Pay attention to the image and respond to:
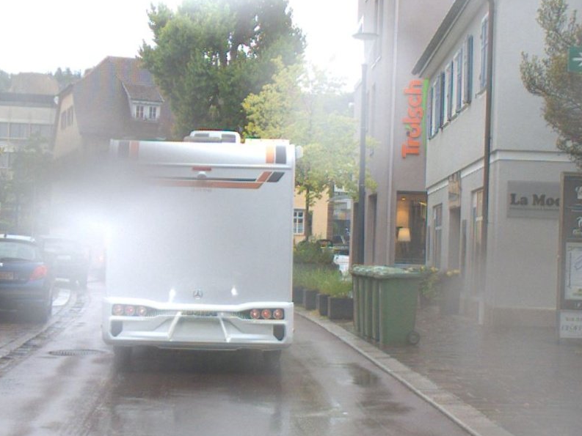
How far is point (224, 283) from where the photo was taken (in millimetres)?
13567

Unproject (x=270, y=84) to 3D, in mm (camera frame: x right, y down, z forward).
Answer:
(-538, -3329, 31072)

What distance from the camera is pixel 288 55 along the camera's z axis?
1457 inches

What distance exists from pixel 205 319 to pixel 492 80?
10481 mm

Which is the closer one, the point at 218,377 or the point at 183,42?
the point at 218,377

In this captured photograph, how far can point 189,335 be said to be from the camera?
44.1 ft

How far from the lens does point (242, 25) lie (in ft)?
131

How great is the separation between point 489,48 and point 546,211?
3.51 m

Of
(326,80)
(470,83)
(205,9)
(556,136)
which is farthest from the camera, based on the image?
(205,9)

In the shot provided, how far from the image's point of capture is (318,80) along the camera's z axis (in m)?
30.8

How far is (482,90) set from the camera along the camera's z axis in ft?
78.9

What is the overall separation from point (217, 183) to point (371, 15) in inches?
1219

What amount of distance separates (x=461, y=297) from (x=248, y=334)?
12340mm

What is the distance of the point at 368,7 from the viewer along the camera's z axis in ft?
149

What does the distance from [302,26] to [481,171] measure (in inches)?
781

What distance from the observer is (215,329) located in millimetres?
13528

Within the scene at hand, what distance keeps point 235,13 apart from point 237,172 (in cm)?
2733

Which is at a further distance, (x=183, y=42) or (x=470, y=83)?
(x=183, y=42)

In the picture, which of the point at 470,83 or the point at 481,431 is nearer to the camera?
the point at 481,431

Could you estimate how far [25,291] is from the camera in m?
20.6

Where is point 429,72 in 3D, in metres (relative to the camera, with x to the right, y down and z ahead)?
(3.83, -3.82, 32.99)

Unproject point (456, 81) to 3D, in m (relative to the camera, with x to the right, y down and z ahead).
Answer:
(3.91, -3.08, 28.37)

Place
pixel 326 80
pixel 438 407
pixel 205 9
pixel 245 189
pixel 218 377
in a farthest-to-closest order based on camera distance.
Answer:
pixel 205 9 → pixel 326 80 → pixel 218 377 → pixel 245 189 → pixel 438 407
